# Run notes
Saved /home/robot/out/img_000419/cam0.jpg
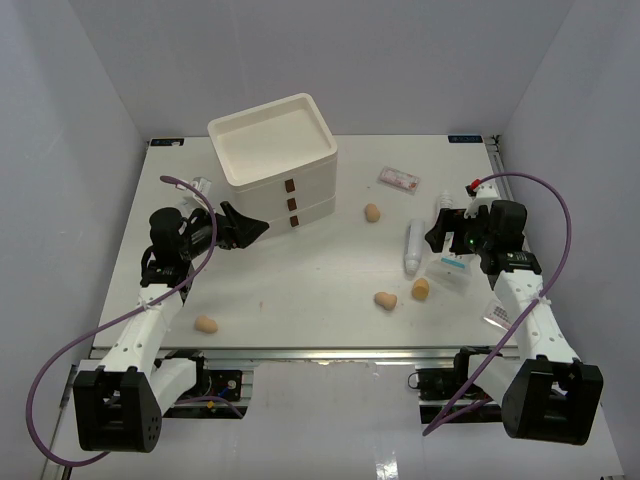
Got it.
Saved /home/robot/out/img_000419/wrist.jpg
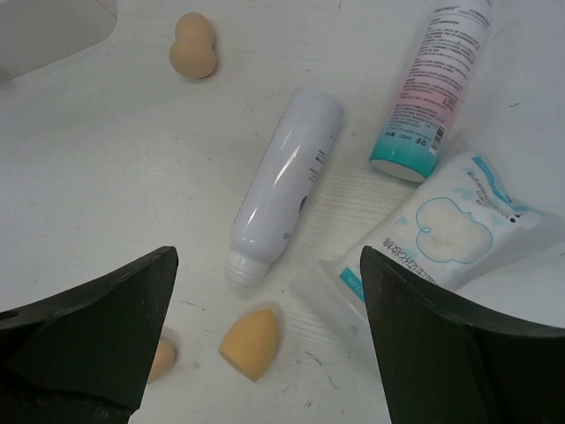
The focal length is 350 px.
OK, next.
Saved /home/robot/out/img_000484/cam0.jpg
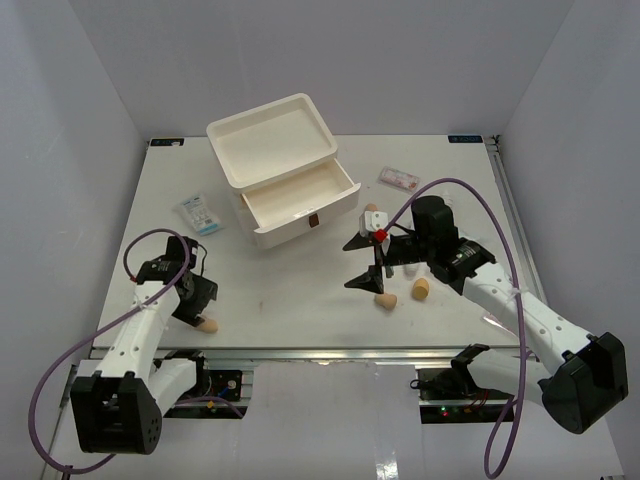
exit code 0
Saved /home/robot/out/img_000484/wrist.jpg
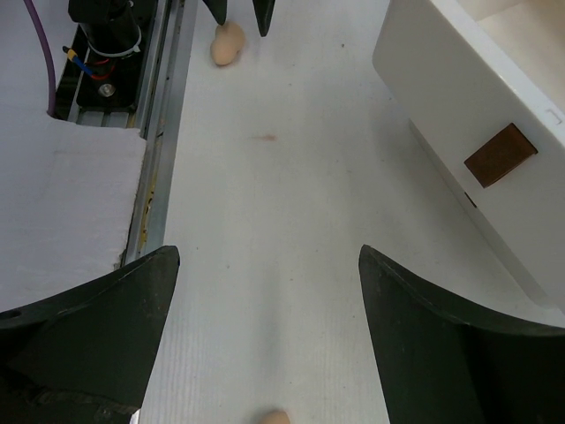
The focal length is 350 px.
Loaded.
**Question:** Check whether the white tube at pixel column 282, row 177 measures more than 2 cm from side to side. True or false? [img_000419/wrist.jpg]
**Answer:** True

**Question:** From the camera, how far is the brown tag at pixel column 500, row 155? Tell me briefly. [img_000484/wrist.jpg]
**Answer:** Somewhere near 18.9 cm.

